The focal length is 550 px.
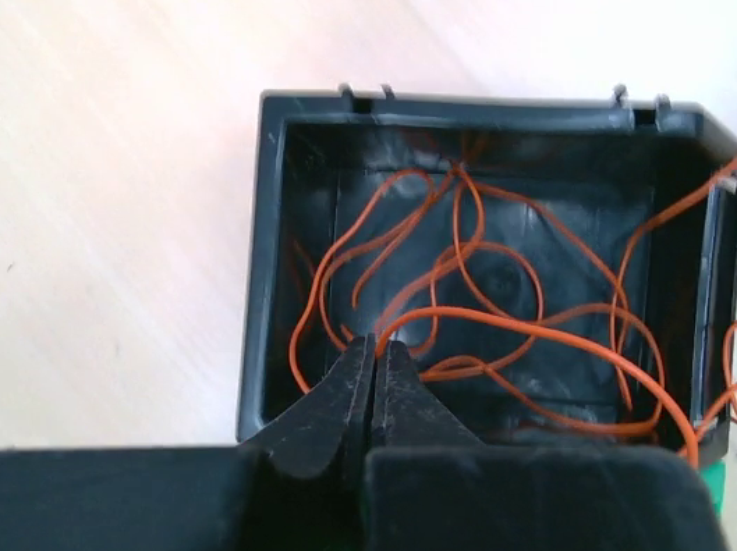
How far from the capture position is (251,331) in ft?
0.602

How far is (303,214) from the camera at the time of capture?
206 millimetres

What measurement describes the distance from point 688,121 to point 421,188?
11.4 centimetres

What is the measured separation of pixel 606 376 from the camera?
0.764ft

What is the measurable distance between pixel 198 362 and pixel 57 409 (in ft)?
0.264

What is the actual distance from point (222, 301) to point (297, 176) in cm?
9.8

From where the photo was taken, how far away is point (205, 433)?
0.887 feet

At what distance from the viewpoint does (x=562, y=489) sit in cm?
3.2

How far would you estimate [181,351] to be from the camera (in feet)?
0.893

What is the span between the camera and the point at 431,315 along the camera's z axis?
0.244 m

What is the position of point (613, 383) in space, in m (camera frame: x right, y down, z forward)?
(0.108, 0.048, 0.232)

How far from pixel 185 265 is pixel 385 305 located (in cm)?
10.1

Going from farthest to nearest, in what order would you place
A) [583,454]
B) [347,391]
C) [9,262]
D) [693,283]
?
[9,262], [693,283], [347,391], [583,454]

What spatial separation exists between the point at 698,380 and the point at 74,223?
0.291m

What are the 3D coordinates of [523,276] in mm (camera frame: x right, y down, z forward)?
(69, 0, 240)

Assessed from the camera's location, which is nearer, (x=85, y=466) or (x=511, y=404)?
(x=85, y=466)

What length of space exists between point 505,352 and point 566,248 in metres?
0.054

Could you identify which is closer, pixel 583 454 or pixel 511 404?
pixel 583 454

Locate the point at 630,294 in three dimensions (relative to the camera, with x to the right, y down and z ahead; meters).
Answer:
(0.115, 0.008, 0.232)

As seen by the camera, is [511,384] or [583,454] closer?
[583,454]

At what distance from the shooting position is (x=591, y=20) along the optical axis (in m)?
0.240

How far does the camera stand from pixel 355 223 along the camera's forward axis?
25.3cm

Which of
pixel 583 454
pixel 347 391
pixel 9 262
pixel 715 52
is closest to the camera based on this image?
pixel 583 454
